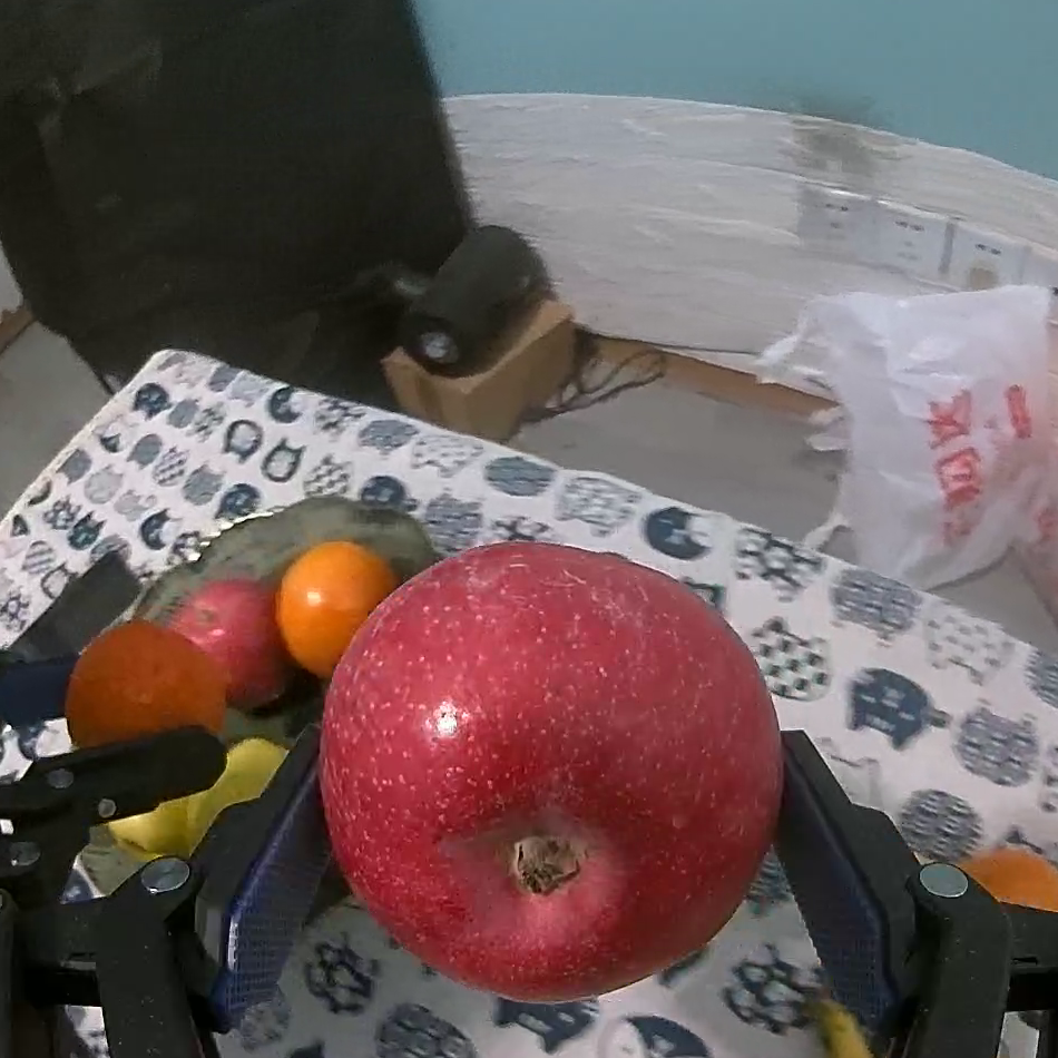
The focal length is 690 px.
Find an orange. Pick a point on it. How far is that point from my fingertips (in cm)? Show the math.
Where the fingertips would meet: pixel (557, 754), depth ≈ 12.9 cm
Orange: pixel (331, 590), depth ≈ 30.7 cm
Ahead = object depth − fingertip depth = 30.7 − 12.9 = 17.8 cm
Right of the fingertips ≈ -10.3 cm
Down from the fingertips ≈ -2.5 cm
Straight-line distance = √(ahead² + right² + down²) = √(17.8² + (-10.3)² + (-2.5)²) = 20.7 cm
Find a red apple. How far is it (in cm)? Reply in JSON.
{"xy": [554, 741], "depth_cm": 7.4}
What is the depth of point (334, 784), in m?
0.084
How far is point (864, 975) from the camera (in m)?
0.064
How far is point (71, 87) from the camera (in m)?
0.413
